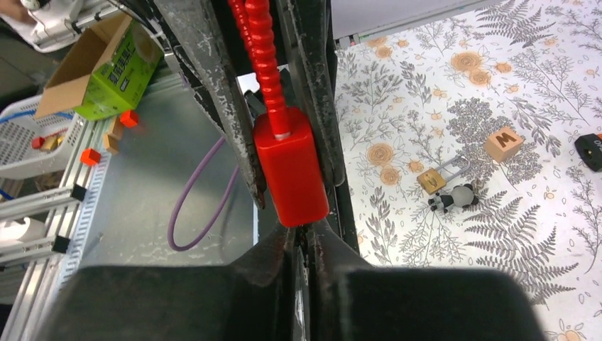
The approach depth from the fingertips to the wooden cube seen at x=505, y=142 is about 20cm.
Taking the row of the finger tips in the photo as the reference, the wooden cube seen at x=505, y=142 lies above it.
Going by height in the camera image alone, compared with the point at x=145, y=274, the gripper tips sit higher.
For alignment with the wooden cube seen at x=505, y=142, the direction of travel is right.
